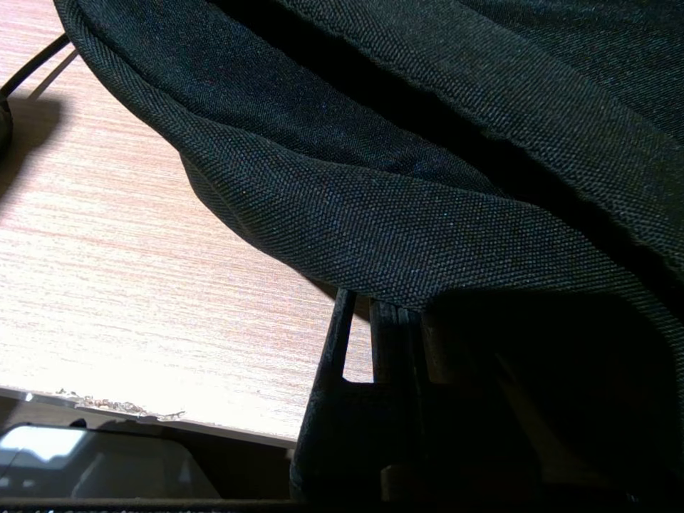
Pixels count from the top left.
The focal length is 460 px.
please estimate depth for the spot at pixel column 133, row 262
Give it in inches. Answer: around 8.4 inches
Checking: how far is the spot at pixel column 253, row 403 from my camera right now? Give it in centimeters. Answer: around 19.7 centimeters
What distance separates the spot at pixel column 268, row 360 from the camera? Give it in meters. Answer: around 0.204 meters
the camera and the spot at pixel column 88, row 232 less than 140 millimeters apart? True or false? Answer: false
